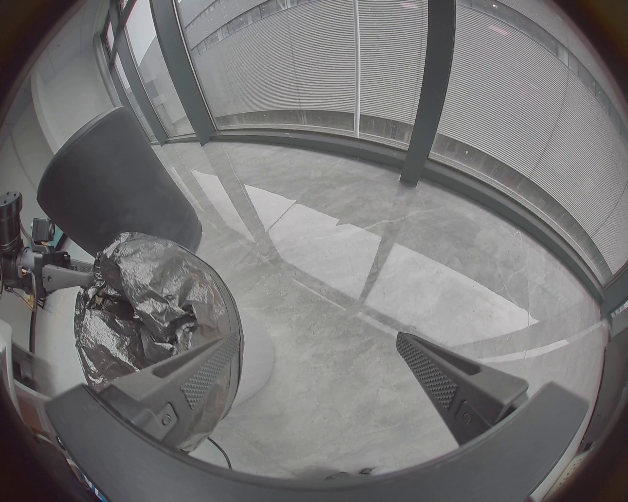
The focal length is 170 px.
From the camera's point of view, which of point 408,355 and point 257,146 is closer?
point 408,355

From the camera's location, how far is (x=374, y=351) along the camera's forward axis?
0.943ft

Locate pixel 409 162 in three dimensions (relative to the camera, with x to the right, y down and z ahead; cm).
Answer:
(32.5, -30.2, 49.1)

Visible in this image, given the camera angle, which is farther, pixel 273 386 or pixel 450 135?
pixel 450 135

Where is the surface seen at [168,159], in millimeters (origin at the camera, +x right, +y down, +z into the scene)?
(-1335, -834, 1121)

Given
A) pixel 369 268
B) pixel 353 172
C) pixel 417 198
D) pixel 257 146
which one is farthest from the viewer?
pixel 257 146

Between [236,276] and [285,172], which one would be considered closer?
[236,276]

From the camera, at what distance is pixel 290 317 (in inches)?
13.47

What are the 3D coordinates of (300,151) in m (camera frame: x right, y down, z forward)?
(-0.066, -0.486, 0.750)

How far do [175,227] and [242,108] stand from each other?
94.9 cm

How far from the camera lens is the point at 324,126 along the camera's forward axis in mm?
704

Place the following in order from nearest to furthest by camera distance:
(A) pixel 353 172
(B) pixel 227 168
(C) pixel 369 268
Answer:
(C) pixel 369 268
(A) pixel 353 172
(B) pixel 227 168

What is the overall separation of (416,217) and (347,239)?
23.1cm

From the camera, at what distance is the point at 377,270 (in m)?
0.38

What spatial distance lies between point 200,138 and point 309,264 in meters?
1.43

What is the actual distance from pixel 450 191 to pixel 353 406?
72.7 centimetres

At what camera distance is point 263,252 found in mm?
442

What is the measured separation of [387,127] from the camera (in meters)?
0.56

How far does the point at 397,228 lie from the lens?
439mm

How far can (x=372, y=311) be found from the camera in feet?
1.08

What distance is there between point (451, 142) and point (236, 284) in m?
0.84

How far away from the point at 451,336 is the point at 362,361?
0.20m

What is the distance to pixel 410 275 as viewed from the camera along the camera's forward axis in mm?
363
